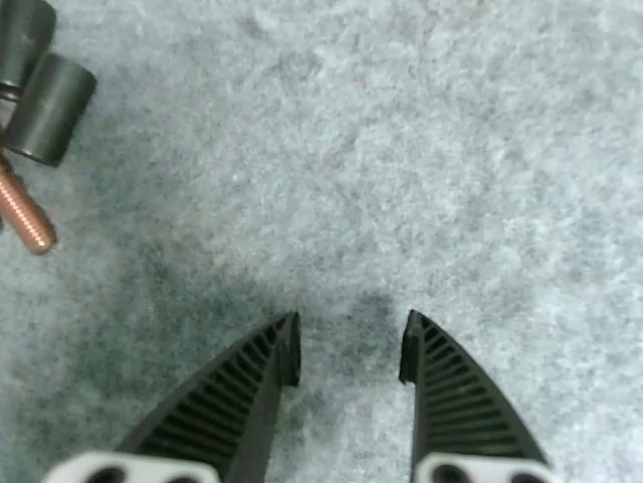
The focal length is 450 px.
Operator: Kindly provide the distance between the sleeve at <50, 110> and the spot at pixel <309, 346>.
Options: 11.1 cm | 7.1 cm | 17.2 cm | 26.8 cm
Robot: 11.1 cm
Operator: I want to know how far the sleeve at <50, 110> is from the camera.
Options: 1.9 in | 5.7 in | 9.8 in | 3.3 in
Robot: 5.7 in
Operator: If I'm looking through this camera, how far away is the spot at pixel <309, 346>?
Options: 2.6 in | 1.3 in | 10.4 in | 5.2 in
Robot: 5.2 in
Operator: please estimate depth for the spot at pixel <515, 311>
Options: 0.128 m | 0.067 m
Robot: 0.128 m
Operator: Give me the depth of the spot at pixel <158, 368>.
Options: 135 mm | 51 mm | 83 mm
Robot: 135 mm
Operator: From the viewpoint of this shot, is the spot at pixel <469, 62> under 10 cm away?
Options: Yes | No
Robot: No
